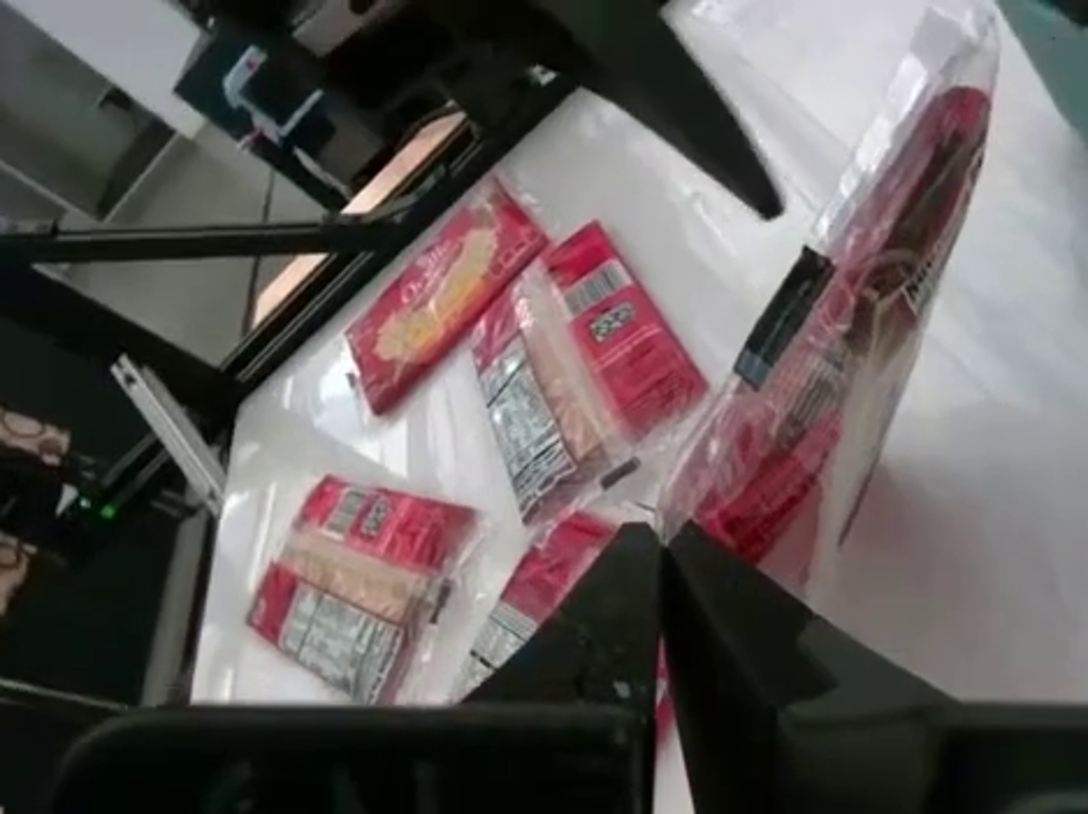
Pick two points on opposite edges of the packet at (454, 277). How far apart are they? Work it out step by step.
Actual size ~ 16.0 cm
Endpoints: (360, 381), (520, 207)
Size in pixels = sqrt((520 - 360)**2 + (381 - 207)**2) = 236 px
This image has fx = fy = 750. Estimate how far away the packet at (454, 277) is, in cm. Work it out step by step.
Distance = focal length * actual size / size in pixels = 750 * 16.0 / 236 = 50.8 cm
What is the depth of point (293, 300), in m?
0.667
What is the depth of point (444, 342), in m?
0.477
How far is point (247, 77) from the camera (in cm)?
232.1
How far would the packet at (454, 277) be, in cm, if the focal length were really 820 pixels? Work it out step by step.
Distance = focal length * actual size / size in pixels = 820 * 16.0 / 236 = 55.6 cm
